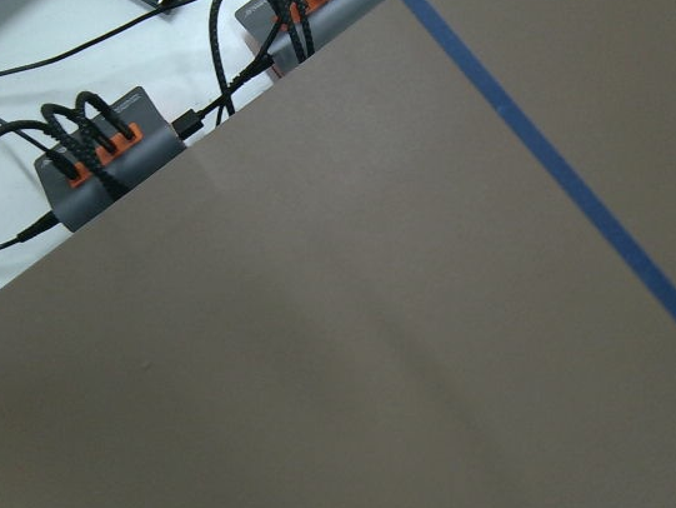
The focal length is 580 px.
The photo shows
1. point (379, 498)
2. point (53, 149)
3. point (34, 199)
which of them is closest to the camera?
point (379, 498)

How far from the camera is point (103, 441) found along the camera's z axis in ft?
0.91

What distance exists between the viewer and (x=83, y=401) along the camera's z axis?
11.10 inches

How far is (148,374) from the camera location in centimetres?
28.1

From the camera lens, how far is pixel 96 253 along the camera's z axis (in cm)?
29.7

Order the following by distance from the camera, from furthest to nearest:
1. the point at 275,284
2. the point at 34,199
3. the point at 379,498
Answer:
the point at 34,199
the point at 275,284
the point at 379,498

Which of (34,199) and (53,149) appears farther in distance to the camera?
(34,199)

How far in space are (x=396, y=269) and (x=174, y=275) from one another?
111 millimetres

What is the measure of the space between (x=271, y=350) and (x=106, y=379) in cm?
8.3

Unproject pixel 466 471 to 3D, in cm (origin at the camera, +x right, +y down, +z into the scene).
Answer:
(5.8, 9.7, 25.6)

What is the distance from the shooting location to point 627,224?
0.890 feet

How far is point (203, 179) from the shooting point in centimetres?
29.9

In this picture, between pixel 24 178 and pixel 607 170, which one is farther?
pixel 24 178

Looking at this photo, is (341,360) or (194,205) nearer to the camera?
(341,360)

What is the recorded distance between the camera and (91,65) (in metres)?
0.43

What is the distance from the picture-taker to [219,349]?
11.03 inches

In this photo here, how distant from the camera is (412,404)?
0.869 ft

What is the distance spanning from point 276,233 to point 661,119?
7.71 inches

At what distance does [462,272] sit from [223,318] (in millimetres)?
119

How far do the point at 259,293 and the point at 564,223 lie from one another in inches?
5.93

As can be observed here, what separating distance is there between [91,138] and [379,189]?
18.1 centimetres

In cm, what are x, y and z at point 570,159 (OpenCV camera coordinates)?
(11.3, -4.6, 28.1)

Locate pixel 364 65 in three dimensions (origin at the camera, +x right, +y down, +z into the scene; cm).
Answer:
(1.4, -9.8, 30.3)
